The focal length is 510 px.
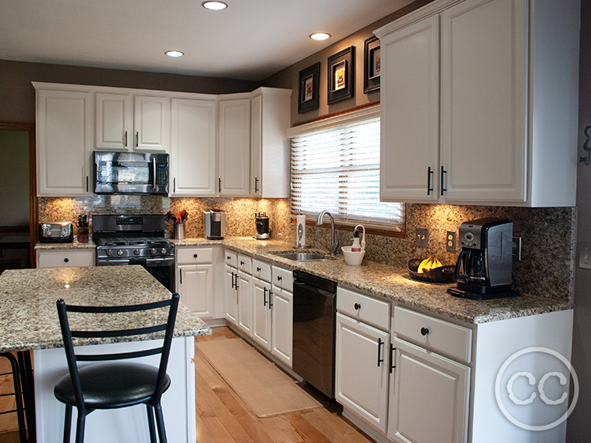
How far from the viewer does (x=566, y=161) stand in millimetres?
2264

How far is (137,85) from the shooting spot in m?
5.30

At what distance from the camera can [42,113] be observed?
4.76 meters

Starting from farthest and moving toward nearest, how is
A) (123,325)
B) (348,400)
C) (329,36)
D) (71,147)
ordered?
(71,147) > (329,36) > (348,400) > (123,325)

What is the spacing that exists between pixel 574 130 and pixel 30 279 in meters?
2.91

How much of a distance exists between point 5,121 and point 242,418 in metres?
3.75

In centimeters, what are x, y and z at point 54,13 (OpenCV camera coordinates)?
(-171, -148, 361)

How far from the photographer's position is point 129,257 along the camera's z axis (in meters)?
4.79

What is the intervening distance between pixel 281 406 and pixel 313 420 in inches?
10.7

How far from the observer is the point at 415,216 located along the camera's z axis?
328 cm

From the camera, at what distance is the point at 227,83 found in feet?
18.7

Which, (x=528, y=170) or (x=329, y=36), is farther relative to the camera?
(x=329, y=36)

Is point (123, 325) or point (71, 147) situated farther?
point (71, 147)

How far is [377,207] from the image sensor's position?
369 cm

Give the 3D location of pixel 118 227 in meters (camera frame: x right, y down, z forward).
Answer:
(-1.83, 0.06, 5.27)

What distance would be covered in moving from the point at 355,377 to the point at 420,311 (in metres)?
0.71

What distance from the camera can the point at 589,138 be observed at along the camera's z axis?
227cm

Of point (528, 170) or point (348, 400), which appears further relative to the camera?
point (348, 400)

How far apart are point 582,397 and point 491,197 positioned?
38.6 inches

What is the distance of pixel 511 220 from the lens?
2.49m

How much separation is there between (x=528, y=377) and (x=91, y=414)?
1.83m

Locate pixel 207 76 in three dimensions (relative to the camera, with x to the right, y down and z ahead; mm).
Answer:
(-963, -1589, 5559)

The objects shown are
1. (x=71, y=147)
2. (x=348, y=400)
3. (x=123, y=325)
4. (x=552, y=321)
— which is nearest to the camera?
(x=123, y=325)
